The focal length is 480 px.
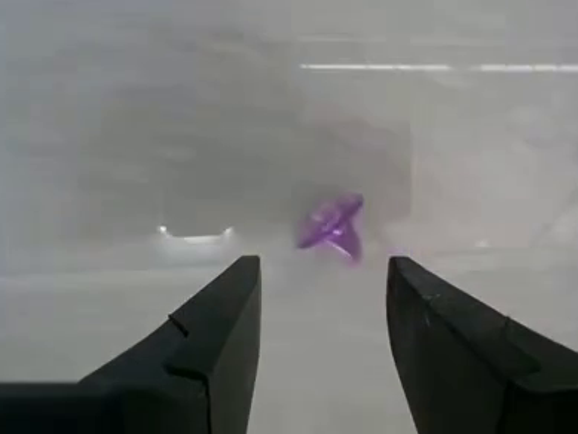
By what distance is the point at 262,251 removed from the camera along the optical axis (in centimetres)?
15.9

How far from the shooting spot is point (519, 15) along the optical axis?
15.1 cm

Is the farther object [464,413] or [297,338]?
[297,338]

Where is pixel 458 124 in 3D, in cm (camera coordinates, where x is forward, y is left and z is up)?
(15.6, -5.5, 3.0)

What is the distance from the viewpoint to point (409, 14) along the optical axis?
14.6cm

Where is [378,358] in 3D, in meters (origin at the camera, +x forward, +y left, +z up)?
(0.174, -0.032, -0.050)

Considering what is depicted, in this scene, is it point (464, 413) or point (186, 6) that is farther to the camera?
point (186, 6)

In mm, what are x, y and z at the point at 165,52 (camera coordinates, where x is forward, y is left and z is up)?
(140, 36, 48)

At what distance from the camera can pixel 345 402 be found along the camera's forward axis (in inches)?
6.96

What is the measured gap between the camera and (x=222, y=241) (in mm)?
157

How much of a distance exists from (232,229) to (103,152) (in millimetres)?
46

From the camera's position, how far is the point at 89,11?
13.5 centimetres

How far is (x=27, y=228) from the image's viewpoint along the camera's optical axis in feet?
0.486

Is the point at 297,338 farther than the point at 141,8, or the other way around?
the point at 297,338

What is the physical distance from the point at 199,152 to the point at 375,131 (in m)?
0.055

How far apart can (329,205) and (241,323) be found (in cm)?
8.5

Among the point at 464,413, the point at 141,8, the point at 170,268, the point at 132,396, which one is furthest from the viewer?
the point at 170,268

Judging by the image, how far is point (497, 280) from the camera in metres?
0.172

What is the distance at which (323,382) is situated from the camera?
6.84 inches

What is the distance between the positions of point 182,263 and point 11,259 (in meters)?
0.052

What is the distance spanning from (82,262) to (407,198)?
4.20 inches

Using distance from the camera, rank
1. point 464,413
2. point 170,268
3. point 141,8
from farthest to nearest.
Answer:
point 170,268, point 141,8, point 464,413

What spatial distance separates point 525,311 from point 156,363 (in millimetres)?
155
